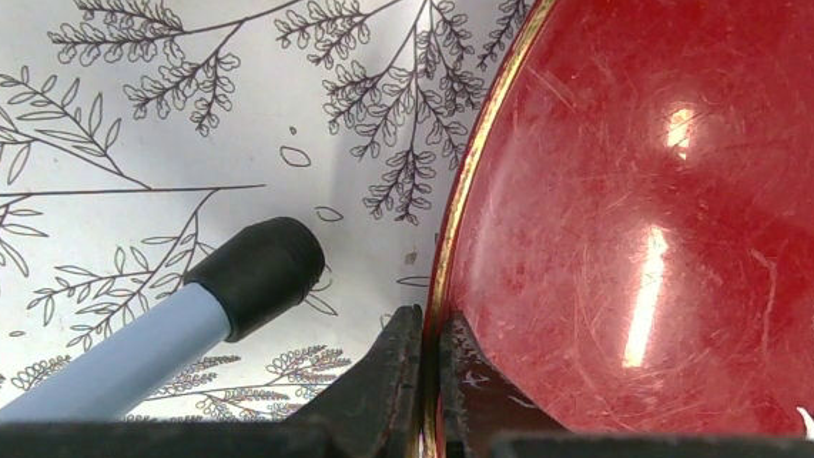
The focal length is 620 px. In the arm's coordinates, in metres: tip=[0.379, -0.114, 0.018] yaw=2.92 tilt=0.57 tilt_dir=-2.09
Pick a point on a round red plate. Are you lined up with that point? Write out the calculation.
Round red plate: pixel (747, 210)
Spot straight below the gripper: (425, 313)
Offset right in the image ~ 0.083 m
Offset up in the image ~ 0.024 m
Image right, in the arm's axes = (cos(yaw), sin(yaw)) = (cos(2.92), sin(2.92)) = (-0.976, 0.220)
Image up, in the arm's axes = (-sin(yaw), cos(yaw)) = (-0.220, -0.976)
Move = offset right * image right + offset up * image up = 0.083 * (-0.976, 0.220) + 0.024 * (-0.220, -0.976) = (-0.086, -0.005) m
Target = tip + move = (0.379, -0.114) + (-0.086, -0.005) = (0.293, -0.119) m
Distance to move = sqrt((-0.086)**2 + (-0.005)**2) = 0.086 m
Lined up (within 0.02 m)? 0.086 >= 0.02, so no
